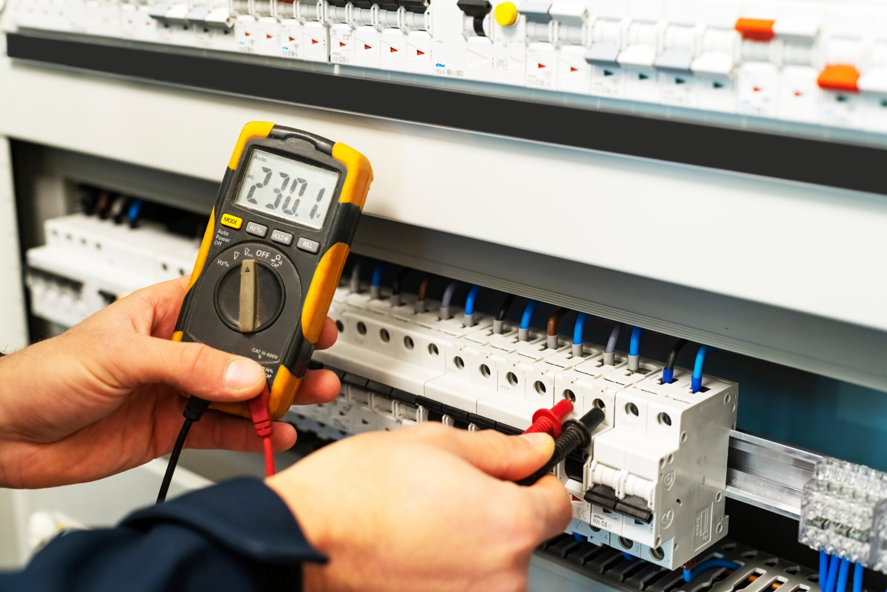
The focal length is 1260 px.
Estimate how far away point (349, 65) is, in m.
0.591
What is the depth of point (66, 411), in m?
0.594
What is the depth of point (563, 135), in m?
0.522
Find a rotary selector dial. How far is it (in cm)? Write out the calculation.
Pixel: (250, 288)
Opposite edges: (243, 332), (258, 246)
Span in pixels = √((258 - 243)² + (332 - 246)²) = 87 px
Actual span ≈ 4.0 cm
Depth = focal length · actual span / span in pixels = 1260 · 4.0 / 87 = 57.9 cm
